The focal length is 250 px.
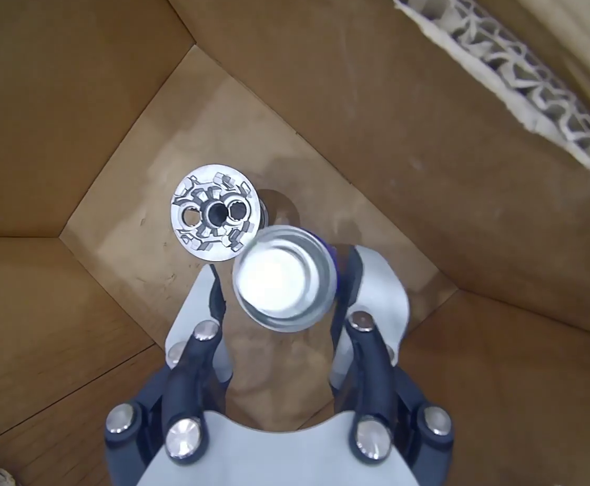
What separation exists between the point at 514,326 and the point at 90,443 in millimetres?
241

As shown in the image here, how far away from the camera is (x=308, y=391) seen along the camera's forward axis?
0.21 meters

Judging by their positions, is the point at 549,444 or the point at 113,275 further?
the point at 113,275

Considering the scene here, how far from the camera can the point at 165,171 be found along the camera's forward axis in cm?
21.8

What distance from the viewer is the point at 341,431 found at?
0.06 meters

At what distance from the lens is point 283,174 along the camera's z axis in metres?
0.21

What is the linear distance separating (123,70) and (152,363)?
0.23 metres

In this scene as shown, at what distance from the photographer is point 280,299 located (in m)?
0.10

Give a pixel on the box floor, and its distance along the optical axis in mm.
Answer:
(298,150), 205 mm

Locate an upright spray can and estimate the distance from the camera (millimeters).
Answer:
[277,278], 104 millimeters

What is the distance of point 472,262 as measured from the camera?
0.13 m

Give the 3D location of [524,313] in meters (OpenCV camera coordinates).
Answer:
(0.112, 0.035, 0.122)

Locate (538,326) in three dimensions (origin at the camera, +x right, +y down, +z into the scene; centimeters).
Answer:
(10.8, 3.8, 10.9)

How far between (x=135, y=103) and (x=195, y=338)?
0.688 feet

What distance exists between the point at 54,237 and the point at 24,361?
13.2 cm

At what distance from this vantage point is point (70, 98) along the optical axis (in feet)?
0.54

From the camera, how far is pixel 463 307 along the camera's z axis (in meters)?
0.17

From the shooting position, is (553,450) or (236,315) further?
(236,315)

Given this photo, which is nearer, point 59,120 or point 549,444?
point 549,444
